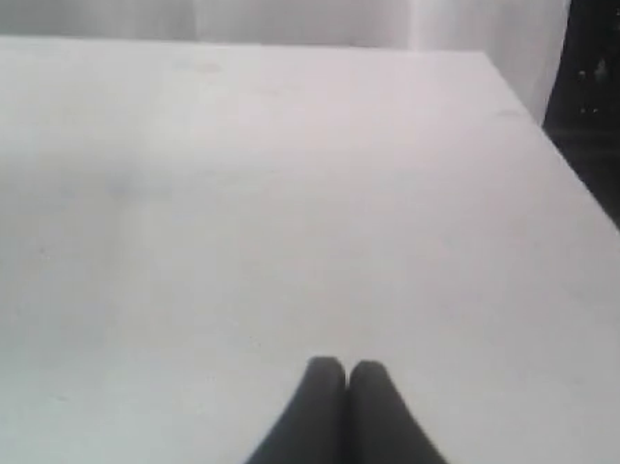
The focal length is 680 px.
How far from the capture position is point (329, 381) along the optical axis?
10.7 centimetres

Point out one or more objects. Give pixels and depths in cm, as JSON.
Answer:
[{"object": "table", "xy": [185, 204], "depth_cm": 46.4}]

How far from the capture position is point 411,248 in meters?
0.44

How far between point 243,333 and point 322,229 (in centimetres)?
10.9

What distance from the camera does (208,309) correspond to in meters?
0.38

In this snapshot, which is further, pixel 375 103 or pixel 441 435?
pixel 375 103

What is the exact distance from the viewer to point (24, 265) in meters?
0.40

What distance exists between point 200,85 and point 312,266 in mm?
278

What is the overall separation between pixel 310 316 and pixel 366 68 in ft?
1.22

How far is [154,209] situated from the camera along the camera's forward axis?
18.00 inches

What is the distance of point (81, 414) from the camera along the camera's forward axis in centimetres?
31.8

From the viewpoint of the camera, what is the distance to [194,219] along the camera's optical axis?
45.1cm

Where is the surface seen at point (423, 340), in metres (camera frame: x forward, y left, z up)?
(0.367, -0.062, -0.059)

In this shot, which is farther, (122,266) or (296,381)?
(122,266)

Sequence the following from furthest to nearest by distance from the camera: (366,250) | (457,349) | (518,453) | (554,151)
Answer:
(554,151) → (366,250) → (457,349) → (518,453)

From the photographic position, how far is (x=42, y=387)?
33.0cm

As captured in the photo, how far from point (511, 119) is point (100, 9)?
448mm

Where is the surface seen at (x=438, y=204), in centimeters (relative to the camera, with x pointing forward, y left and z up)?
(48.0, -9.2, 2.0)
